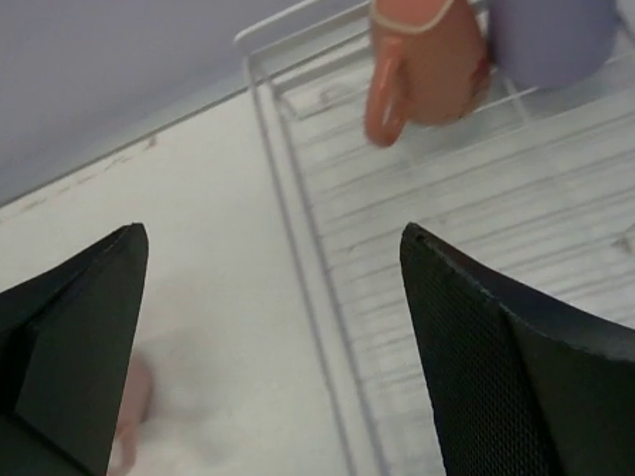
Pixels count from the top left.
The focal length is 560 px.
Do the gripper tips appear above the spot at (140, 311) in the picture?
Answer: yes
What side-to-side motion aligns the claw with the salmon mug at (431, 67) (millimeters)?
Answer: right: 101
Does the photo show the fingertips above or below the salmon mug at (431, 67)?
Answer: below
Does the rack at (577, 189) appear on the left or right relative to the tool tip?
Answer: right
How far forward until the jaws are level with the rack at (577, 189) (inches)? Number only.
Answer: 6.4
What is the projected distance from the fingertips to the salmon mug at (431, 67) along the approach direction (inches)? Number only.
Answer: 7.6
